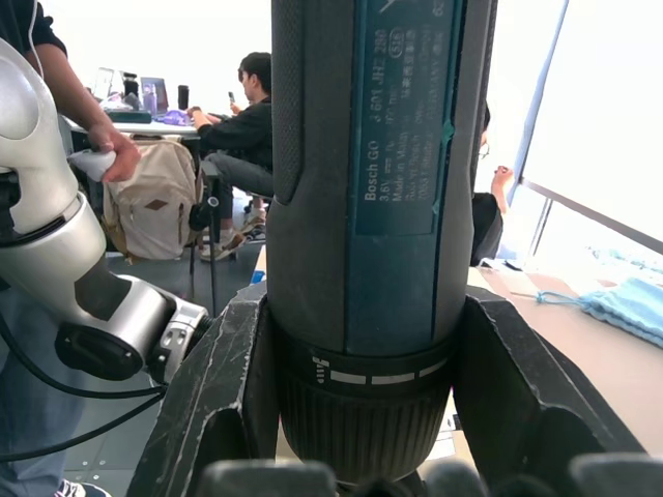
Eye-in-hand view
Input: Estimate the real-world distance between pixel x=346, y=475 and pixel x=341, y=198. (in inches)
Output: About 2.3 in apart.
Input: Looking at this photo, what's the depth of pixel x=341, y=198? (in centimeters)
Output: Pixel x=341, y=198 sits about 6.3 cm away.
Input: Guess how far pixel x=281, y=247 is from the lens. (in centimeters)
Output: 7.1 cm from the camera.
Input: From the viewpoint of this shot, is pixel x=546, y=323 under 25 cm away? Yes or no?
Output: no
